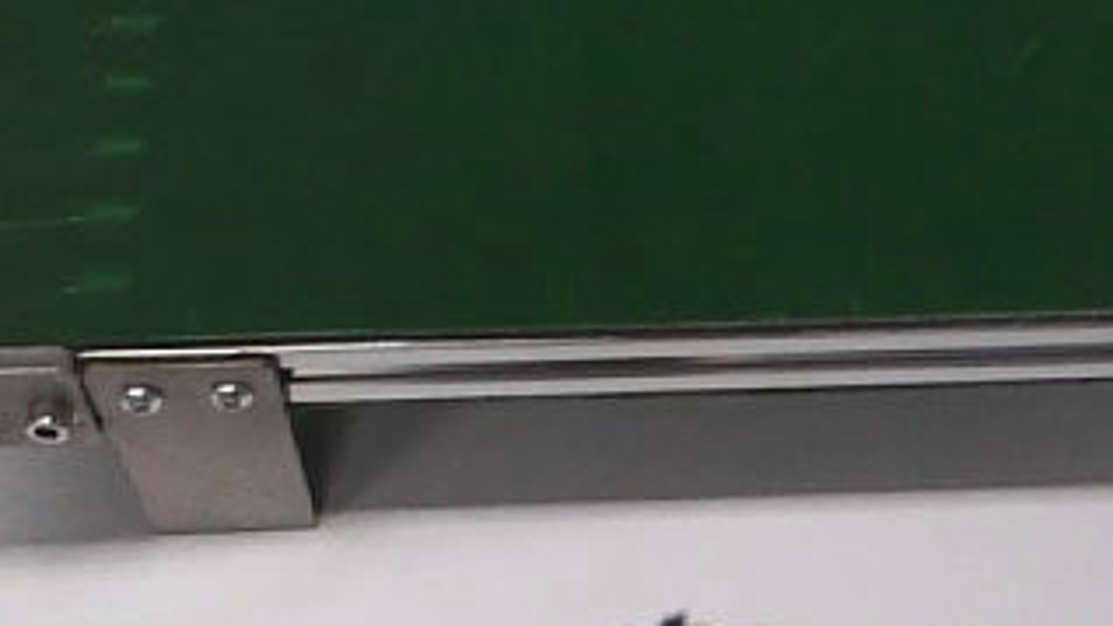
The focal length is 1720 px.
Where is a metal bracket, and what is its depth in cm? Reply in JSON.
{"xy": [197, 424], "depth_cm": 32.1}
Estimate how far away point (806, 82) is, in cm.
34.5
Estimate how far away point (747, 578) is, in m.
0.367
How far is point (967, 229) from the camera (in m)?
0.328
